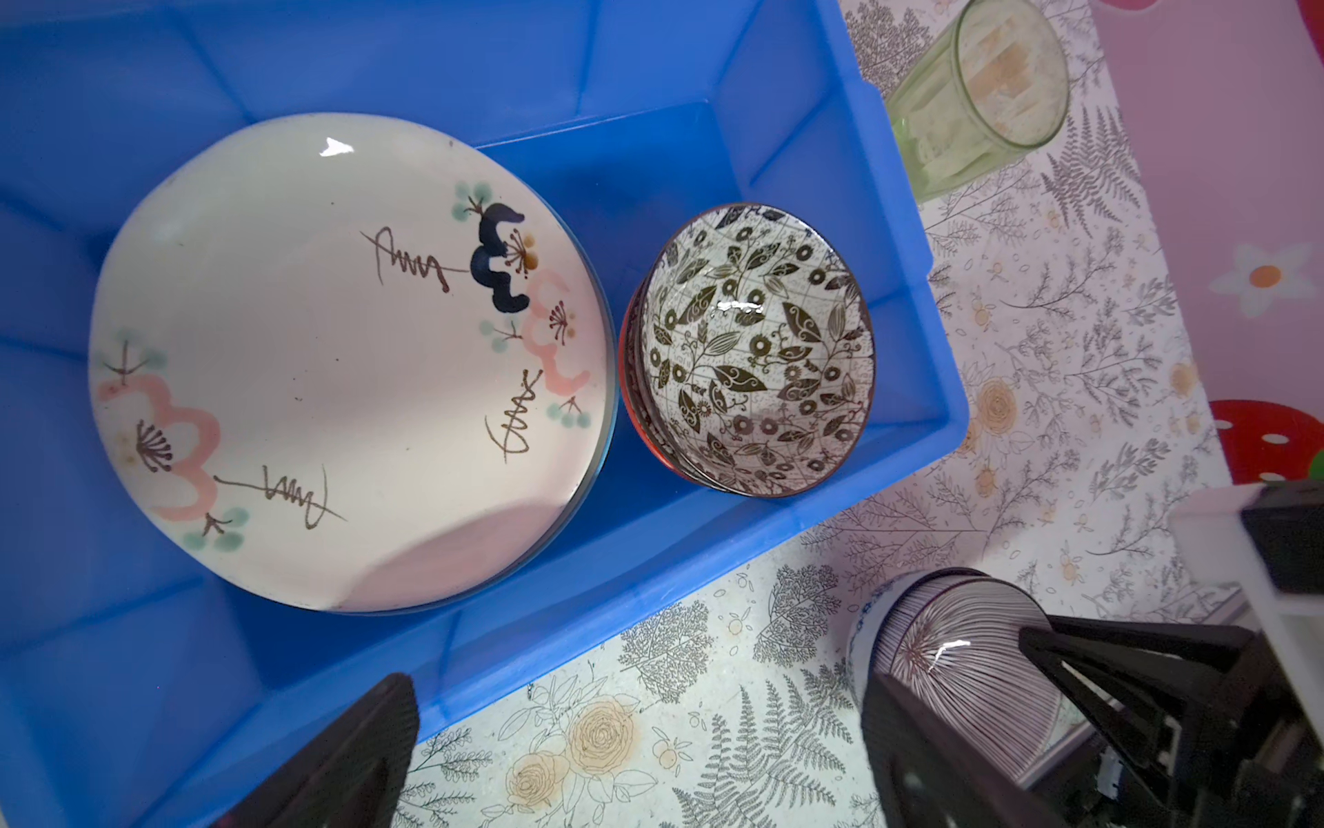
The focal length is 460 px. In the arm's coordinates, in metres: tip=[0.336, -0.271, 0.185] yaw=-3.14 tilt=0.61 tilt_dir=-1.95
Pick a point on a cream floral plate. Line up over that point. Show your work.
Cream floral plate: pixel (352, 366)
Where the gripper would land: (581, 601)
Offset right in the image ≈ -0.098 m
Offset up in the image ≈ 0.090 m
Image right, in the arm's axes = (cos(yaw), sin(yaw)) = (cos(-3.14), sin(-3.14)) = (-1.000, -0.002)
Image up, in the arm's axes = (-sin(yaw), cos(yaw)) = (0.002, -1.000)
Move = offset right × image right + offset up × image up = -0.098 × (-1.000, -0.002) + 0.090 × (0.002, -1.000) = (0.098, -0.090) m
New position = tip + move = (0.336, -0.271) + (0.098, -0.090) = (0.434, -0.361) m
Length of the move = √(0.098² + (-0.090)²) = 0.133 m
Lined up to begin with (within 0.02 m)? 0.133 ≥ 0.02, so no
